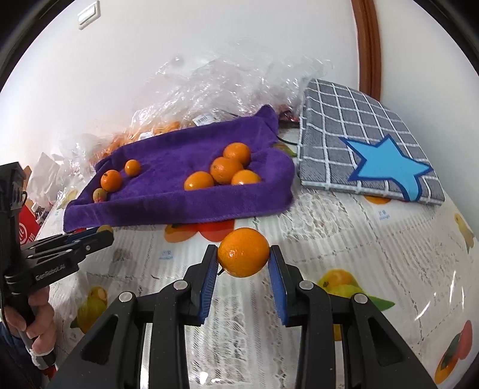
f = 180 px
Give the depth of pixel 348,95 relative to the camera. Answer in cm. Digits only.
Answer:
30.4
Looking at this photo, what's the depth of the blue star at 368,150, in cm? Digits only.
Answer:
22.8
How far is the fruit-print tablecloth at 374,245 from me, looking through this camera, in cm? Digits only.
Answer:
14.7
Please determine how far apart pixel 273,86 and pixel 166,201 are. Answer in cm. Digits only.
Answer:
28.7
please estimate depth for the orange at 243,252
Answer in cm. Digits only.
Answer:
11.0
